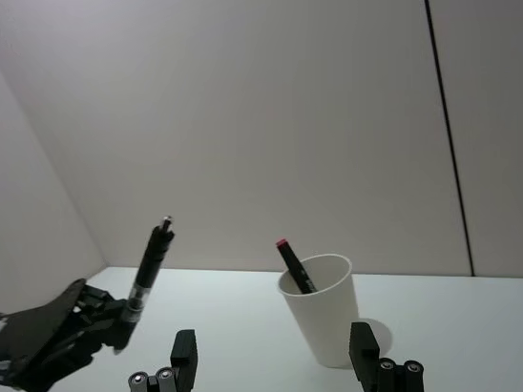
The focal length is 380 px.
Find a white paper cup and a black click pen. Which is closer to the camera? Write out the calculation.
White paper cup: at (324, 313), depth ≈ 40.1 cm
Black click pen: at (161, 237), depth ≈ 20.2 cm
Compare the depths: 20.2 < 40.1
Answer: black click pen
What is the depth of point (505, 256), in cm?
47.1
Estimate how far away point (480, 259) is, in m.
0.49
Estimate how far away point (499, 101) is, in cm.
40.2
